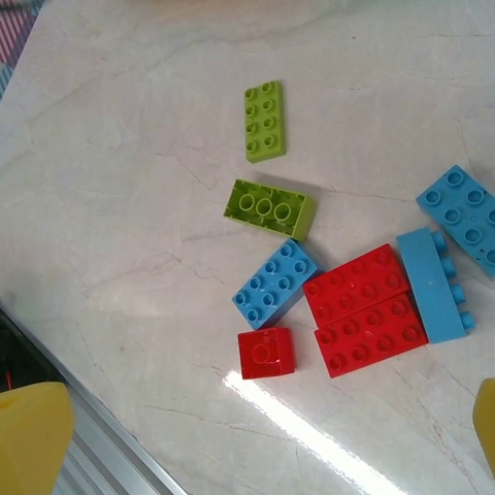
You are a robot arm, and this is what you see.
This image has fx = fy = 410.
the lime green lego at pixel 285,211 lateral displacement from the gripper axis ... Right 1.2 cm
the lime green lego at pixel 285,211 along-axis offset from the gripper tips ... 21.3 cm
the blue brick at pixel 489,232 side relative to gripper (left/right) ... Right
forward gap from the fingertips along the approach axis to the blue brick at pixel 489,232 ... 13.9 cm
